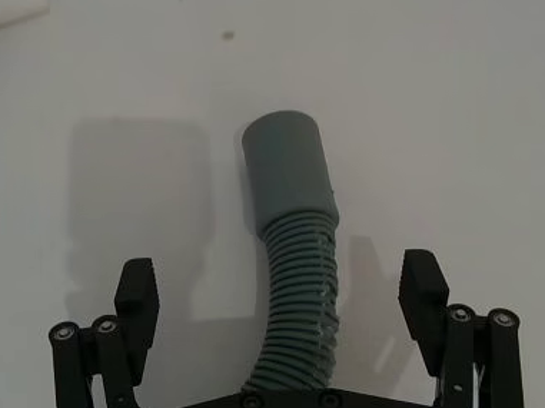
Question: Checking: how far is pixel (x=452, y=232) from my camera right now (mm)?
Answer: 195

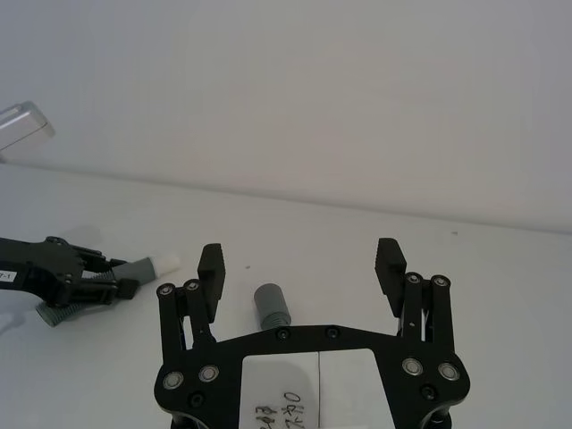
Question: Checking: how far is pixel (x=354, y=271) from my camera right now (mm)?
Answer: 378

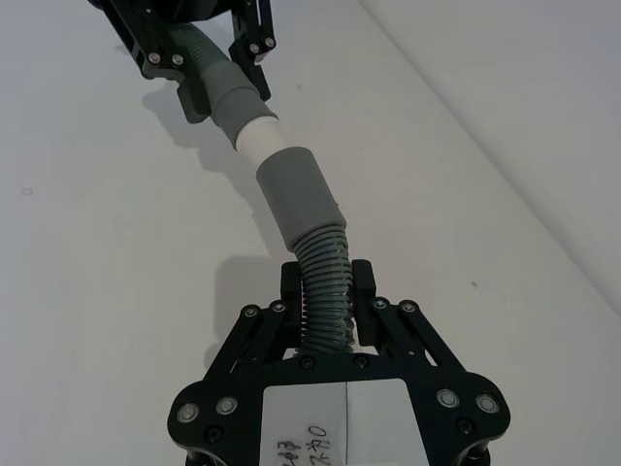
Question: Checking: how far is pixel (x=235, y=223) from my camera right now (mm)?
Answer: 316

